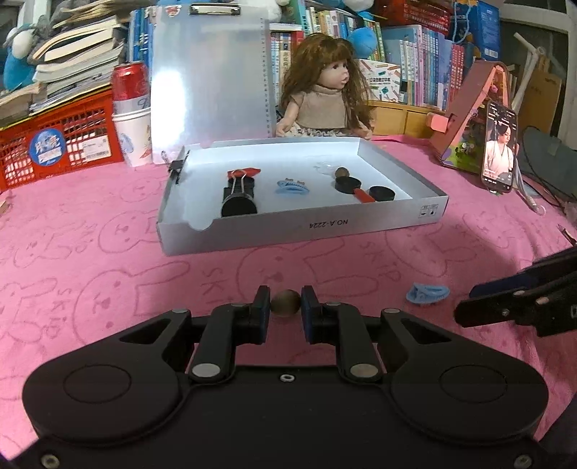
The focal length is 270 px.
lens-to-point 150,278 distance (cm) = 19.6
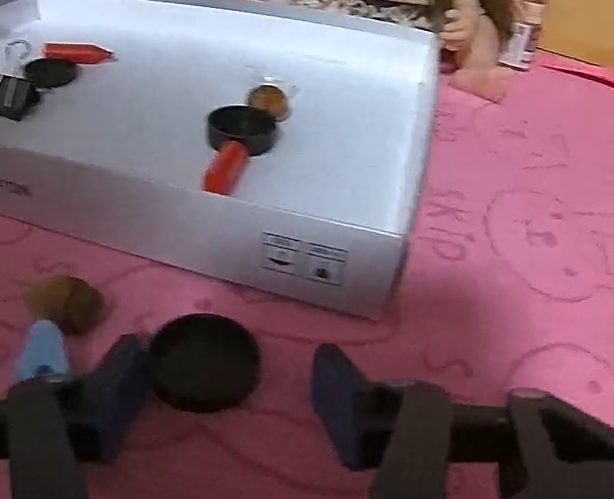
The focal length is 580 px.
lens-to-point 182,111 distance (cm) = 29.3
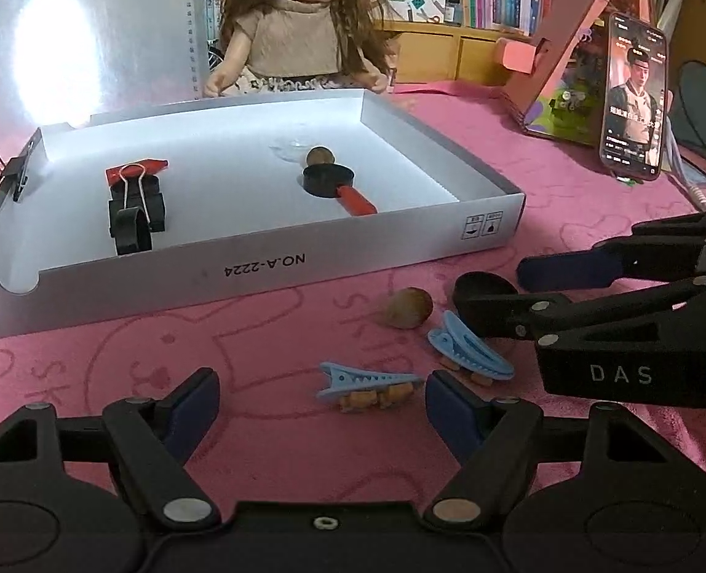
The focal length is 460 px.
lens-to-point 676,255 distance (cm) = 16.5
